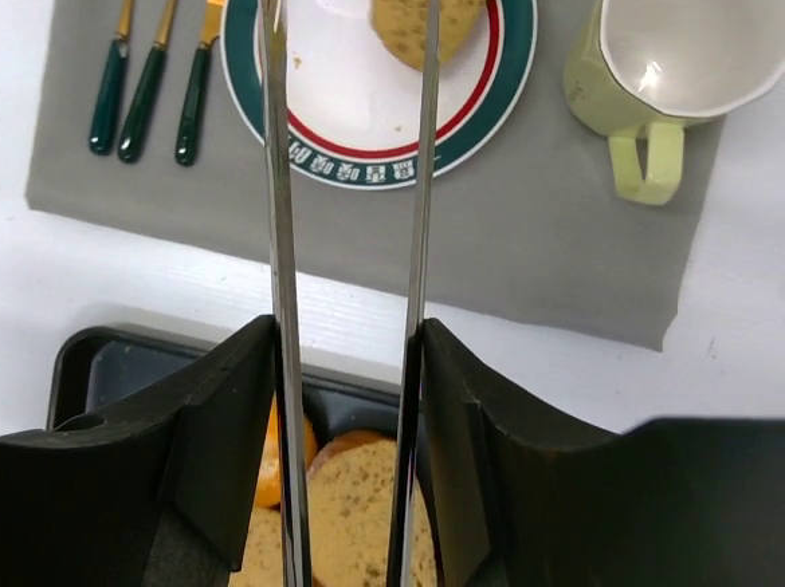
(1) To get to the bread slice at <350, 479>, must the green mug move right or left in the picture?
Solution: Left
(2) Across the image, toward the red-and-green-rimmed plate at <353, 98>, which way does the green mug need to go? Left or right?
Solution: Left
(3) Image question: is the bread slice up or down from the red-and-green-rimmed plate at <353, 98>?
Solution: Down
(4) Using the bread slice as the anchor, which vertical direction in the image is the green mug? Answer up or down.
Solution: Up
